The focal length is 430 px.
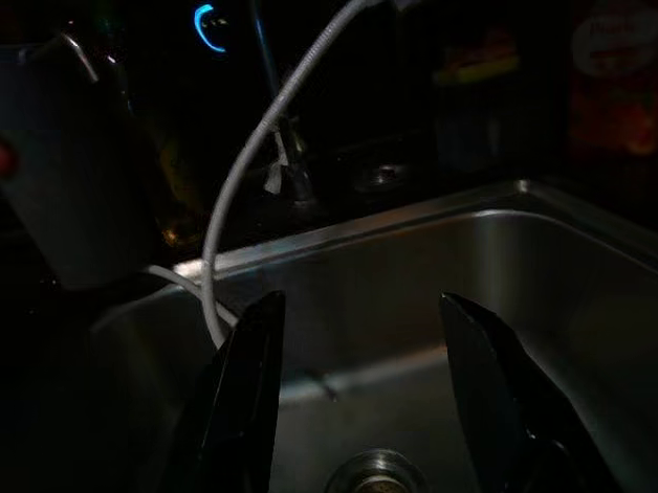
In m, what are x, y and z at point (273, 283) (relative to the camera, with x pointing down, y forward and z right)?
(0.042, 0.483, -0.063)

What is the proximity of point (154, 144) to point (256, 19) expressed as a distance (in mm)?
173

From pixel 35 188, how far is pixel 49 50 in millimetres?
134

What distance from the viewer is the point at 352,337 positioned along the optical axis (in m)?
0.512

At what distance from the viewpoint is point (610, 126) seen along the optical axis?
1.363ft

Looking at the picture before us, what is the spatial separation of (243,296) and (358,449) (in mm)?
209

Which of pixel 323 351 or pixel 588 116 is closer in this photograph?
pixel 588 116

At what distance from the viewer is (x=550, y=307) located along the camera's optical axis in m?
0.453

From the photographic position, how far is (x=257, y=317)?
0.090 m

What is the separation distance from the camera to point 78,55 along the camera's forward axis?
1.028ft

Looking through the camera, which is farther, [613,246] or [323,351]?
[323,351]

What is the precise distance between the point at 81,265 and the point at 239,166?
21.0 cm

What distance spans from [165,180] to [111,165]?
5.6cm

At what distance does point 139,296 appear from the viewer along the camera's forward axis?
0.474 meters

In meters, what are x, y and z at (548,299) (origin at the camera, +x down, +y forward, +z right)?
(0.057, 0.451, 0.234)

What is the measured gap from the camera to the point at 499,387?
76 millimetres

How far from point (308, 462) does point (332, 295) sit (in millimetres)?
179

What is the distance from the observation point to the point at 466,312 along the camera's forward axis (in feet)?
0.311

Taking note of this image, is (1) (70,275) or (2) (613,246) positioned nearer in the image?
(2) (613,246)

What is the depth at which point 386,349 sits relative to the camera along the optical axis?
1.711 feet

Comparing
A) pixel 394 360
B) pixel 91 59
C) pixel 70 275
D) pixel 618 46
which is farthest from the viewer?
pixel 394 360

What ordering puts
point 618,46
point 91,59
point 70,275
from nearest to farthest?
point 91,59, point 618,46, point 70,275

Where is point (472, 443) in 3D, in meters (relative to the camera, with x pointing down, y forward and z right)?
(0.039, 0.084, 0.028)
